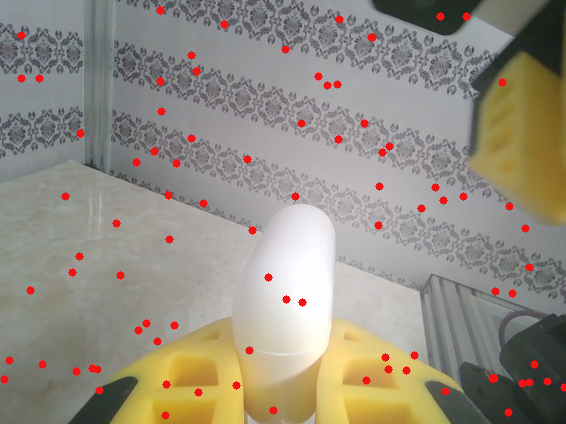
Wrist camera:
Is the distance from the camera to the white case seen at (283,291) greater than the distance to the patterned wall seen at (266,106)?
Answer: No
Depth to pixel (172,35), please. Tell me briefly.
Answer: Looks like 0.618 m.
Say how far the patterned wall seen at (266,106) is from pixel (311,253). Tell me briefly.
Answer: About 0.576 m.
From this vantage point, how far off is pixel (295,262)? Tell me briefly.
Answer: Pixel (295,262) sits about 0.073 m away.
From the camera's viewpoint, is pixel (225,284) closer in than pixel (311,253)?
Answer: No
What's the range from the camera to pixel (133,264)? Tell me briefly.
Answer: Close to 0.472 m.
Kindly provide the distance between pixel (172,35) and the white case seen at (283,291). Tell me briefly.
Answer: Straight line: 0.671 m.
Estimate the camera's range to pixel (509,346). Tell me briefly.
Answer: That's 0.327 m.
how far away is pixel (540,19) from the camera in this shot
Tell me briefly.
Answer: Approximately 0.121 m.
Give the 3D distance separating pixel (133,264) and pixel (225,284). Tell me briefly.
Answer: Estimated: 0.128 m.
